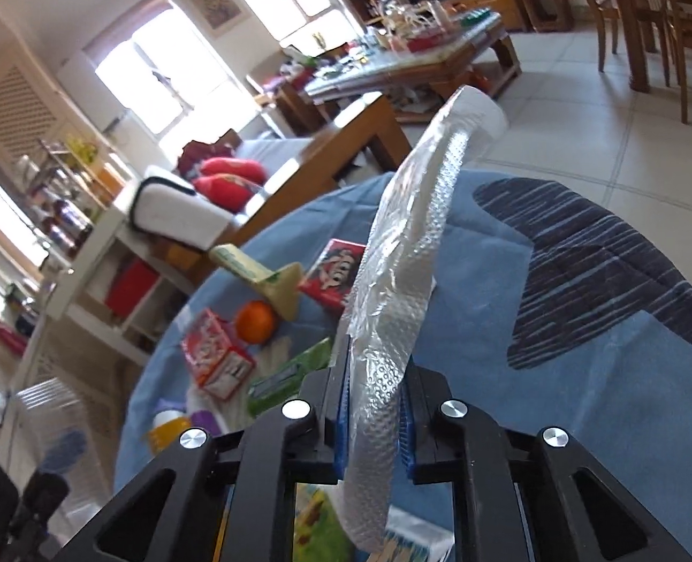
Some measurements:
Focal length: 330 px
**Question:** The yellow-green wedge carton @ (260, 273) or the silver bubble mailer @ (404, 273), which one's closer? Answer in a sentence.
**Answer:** Of the silver bubble mailer @ (404, 273) and the yellow-green wedge carton @ (260, 273), the one in front from the camera's view is the silver bubble mailer.

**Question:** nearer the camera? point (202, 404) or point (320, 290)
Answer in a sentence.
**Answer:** In the depth comparison of point (202, 404) and point (320, 290), the closer one is point (320, 290).

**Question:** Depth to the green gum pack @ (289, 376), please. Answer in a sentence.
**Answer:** From the viewpoint of this photo, the green gum pack @ (289, 376) is 229 mm away.

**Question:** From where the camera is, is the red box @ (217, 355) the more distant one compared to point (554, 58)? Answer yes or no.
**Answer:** No.

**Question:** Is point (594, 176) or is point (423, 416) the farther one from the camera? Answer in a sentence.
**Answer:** Checking point (594, 176) against point (423, 416), the farther from the camera turns out to be point (594, 176).

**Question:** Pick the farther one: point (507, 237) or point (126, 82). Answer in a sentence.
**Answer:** Depth comparison of point (507, 237) and point (126, 82): the farther is point (126, 82).

